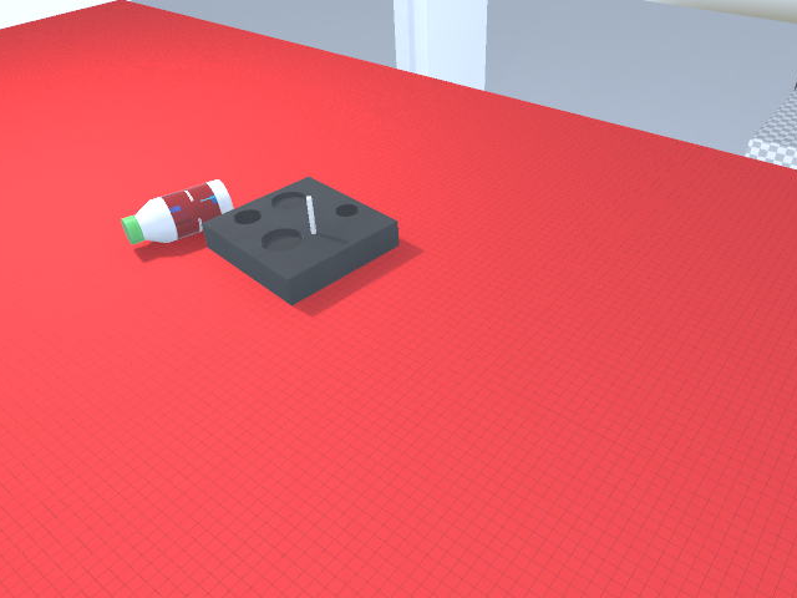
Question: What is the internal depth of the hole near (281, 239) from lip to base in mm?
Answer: 9 mm

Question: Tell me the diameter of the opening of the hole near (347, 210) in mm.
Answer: 27 mm

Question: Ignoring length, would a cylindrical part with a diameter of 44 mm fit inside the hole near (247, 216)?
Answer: Nope

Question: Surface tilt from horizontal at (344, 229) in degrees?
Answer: 0°

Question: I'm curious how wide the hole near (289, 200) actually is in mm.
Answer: 42 mm

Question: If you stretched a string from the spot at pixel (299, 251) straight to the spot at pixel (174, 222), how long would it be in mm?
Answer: 158 mm

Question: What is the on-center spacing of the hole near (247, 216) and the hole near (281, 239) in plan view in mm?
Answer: 66 mm

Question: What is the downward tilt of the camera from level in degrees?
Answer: 37°

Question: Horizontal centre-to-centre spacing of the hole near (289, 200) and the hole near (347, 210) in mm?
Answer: 73 mm

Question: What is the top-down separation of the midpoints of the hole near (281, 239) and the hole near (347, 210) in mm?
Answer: 86 mm

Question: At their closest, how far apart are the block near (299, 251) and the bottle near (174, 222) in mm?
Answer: 11 mm

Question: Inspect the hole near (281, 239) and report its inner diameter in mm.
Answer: 45 mm

